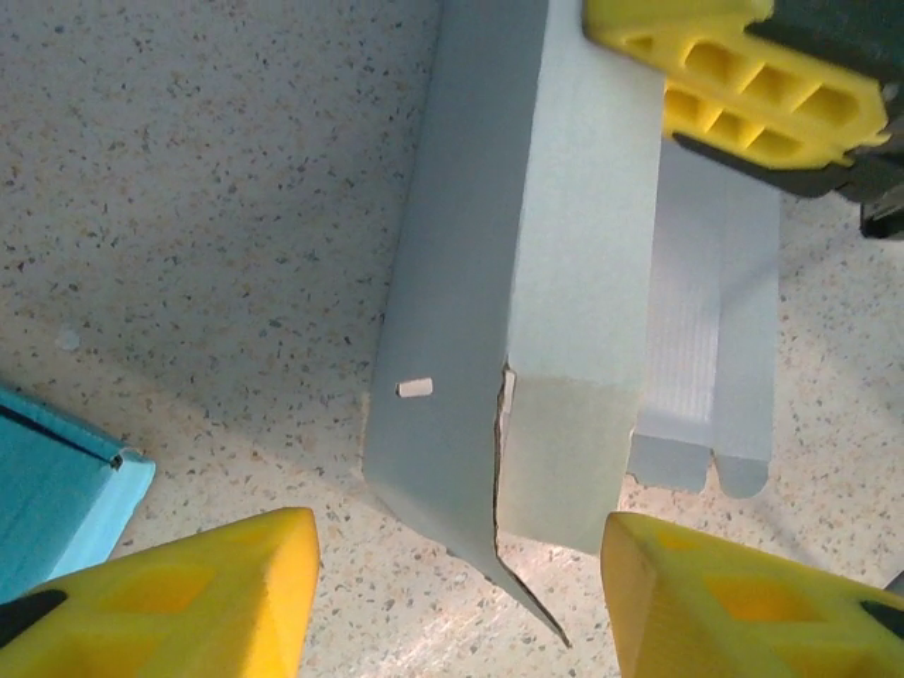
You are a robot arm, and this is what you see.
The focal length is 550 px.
Prompt: Give the horizontal offset in the image from the fingertips to the light blue flat sheet at (55, 486). In centimetres, please.
Response: Left 12.3 cm

Prompt: How far does the hand need to go straight ahead to be even with the light blue flat sheet at (55, 486) (centimetres)?
Response: 5.8 cm

